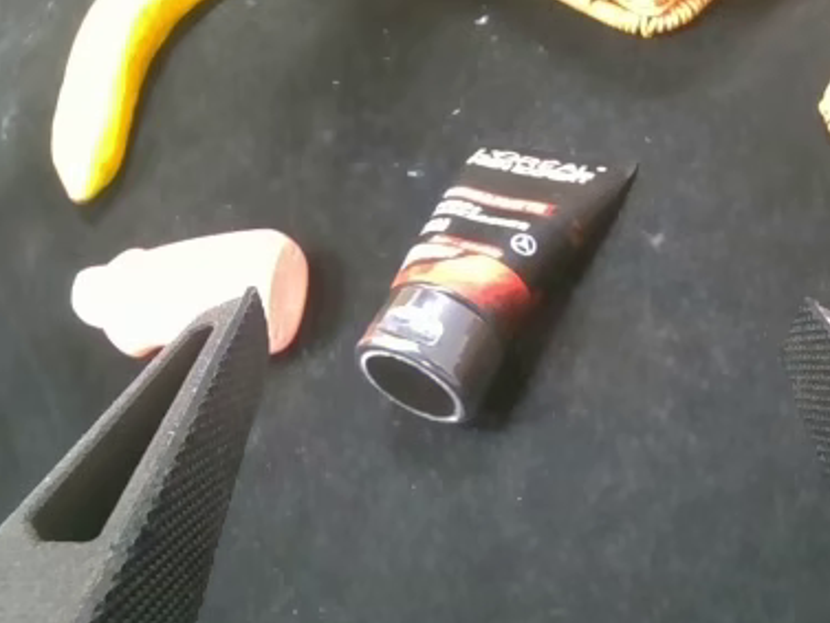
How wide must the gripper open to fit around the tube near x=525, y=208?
I'd say 5 cm.
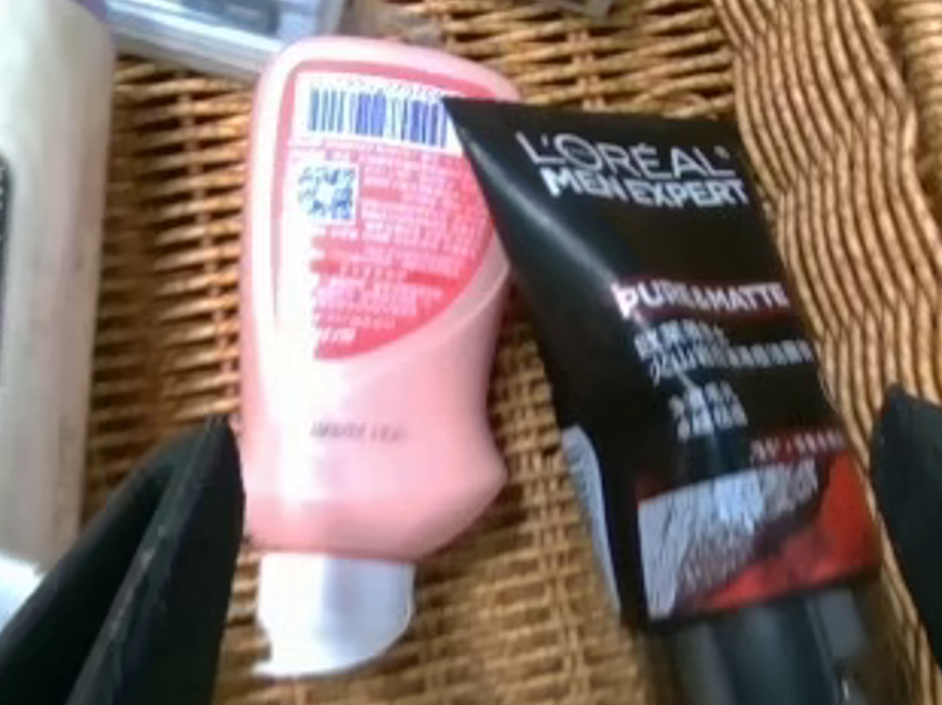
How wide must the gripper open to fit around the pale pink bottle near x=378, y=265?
I'd say 5 cm.
